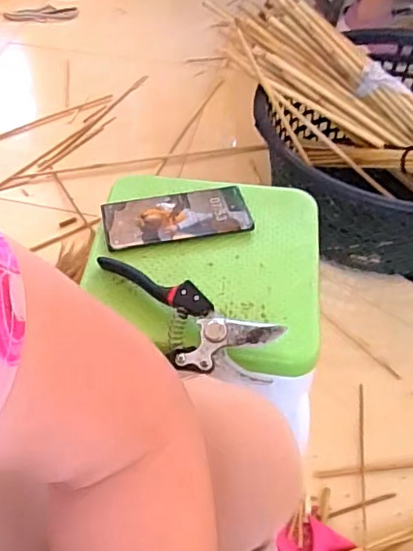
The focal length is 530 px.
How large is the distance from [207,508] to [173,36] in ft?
5.211

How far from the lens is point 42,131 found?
1.261 m

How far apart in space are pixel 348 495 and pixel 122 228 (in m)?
0.482

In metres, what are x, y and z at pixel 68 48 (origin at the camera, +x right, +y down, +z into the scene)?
(-0.393, -0.628, 1.441)

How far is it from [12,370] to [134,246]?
0.409 m

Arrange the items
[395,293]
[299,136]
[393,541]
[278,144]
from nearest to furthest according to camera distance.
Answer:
[393,541]
[278,144]
[395,293]
[299,136]

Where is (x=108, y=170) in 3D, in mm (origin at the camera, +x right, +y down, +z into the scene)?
(-217, -226, 1123)

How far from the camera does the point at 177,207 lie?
589 millimetres

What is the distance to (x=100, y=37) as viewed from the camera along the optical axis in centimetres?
156.5

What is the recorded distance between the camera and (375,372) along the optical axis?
2.846ft

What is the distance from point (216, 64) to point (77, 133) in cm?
41.7

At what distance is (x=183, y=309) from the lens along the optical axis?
495mm

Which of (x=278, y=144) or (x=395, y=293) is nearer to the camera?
(x=278, y=144)

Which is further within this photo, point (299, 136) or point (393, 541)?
point (299, 136)

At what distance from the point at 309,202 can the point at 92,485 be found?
464mm

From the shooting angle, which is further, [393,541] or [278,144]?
[278,144]

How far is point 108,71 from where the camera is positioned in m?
1.463

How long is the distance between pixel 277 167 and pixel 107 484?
73.7 centimetres

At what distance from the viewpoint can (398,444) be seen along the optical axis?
2.599ft

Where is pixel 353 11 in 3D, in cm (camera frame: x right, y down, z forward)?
(37.4, -69.9, 149.8)

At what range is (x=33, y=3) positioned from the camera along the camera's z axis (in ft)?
5.537

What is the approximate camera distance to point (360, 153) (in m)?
1.031

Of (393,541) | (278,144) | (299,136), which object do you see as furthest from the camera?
(299,136)
